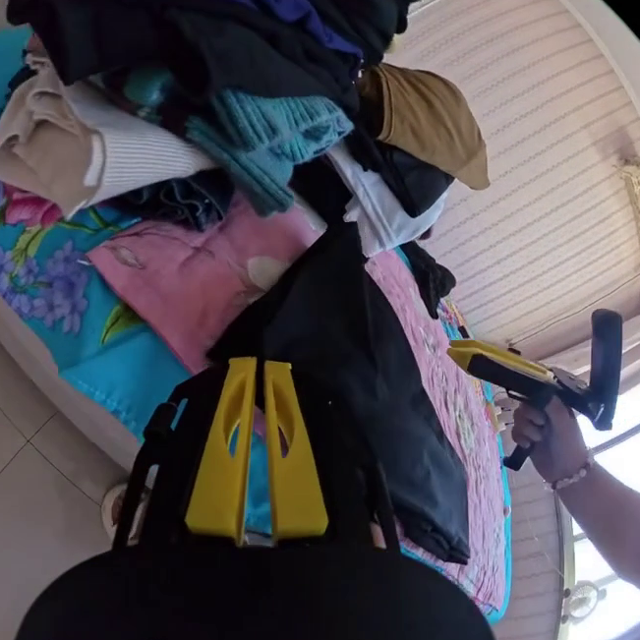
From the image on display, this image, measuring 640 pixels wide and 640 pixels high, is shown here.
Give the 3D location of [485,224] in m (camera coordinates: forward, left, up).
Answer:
(2.016, -1.351, 0.787)

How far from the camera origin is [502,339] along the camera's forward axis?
2575 millimetres

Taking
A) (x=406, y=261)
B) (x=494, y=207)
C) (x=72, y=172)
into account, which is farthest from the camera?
(x=494, y=207)

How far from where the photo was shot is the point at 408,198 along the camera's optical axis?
0.46m

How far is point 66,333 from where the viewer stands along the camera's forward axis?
165 millimetres

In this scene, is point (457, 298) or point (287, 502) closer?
point (287, 502)

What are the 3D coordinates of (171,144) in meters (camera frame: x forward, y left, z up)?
(0.167, 0.103, 0.138)

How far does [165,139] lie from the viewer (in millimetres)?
162

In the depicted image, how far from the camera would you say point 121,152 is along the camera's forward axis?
13.1cm

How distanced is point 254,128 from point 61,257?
0.19 m

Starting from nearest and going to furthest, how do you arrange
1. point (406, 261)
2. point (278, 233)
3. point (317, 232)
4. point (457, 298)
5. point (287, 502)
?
1. point (287, 502)
2. point (278, 233)
3. point (317, 232)
4. point (406, 261)
5. point (457, 298)

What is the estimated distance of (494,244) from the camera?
82.42 inches

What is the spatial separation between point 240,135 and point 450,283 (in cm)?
128.4

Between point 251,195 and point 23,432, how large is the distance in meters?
0.73

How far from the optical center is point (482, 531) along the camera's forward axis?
1.923 feet

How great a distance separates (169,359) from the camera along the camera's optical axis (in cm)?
20.3

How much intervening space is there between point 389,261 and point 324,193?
1.364 feet

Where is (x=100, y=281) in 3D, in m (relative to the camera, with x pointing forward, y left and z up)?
(0.178, 0.175, 0.038)

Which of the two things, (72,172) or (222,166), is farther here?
(222,166)

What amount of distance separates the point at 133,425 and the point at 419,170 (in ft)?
1.90

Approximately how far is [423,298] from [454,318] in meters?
0.87

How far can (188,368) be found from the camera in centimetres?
20.5

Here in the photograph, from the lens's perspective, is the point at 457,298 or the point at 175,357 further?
the point at 457,298
